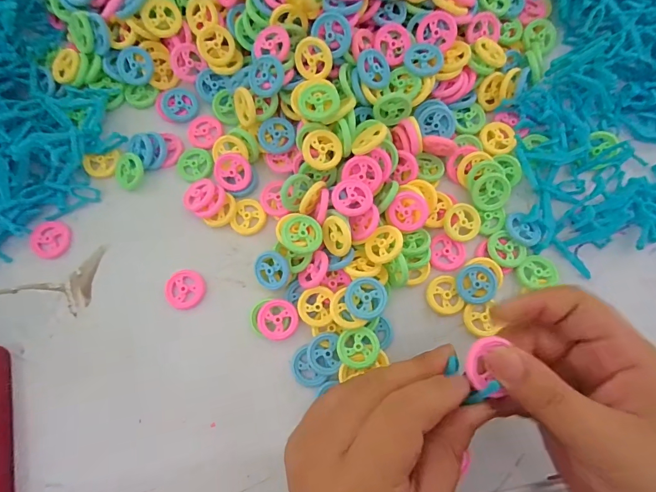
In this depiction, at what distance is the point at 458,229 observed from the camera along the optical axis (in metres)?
0.280

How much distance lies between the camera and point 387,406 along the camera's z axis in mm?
164

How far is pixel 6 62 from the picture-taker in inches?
11.75

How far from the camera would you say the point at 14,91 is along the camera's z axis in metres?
0.315

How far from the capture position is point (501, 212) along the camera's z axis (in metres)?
0.290

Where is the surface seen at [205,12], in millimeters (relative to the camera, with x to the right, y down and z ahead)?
(-101, -192, 298)

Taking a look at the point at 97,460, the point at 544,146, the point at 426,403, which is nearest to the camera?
the point at 426,403

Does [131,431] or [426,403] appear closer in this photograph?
[426,403]

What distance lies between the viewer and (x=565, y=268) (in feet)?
0.916

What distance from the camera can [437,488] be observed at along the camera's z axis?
0.556 feet

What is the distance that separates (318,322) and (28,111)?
290mm

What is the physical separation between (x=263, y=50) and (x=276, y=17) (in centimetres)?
2.7

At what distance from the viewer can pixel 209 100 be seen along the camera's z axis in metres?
0.315

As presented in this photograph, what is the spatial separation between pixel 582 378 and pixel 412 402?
0.094m

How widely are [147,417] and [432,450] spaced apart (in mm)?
209

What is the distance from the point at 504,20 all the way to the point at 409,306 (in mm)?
262

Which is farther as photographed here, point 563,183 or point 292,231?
point 563,183

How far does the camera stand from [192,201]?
292mm

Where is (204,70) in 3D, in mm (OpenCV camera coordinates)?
(-106, -151, 312)

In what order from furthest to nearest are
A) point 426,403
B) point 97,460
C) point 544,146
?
point 544,146
point 97,460
point 426,403

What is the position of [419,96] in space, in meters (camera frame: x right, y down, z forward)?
(0.071, -0.117, 0.281)

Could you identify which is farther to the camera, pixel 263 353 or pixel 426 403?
pixel 263 353

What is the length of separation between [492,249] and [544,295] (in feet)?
0.319
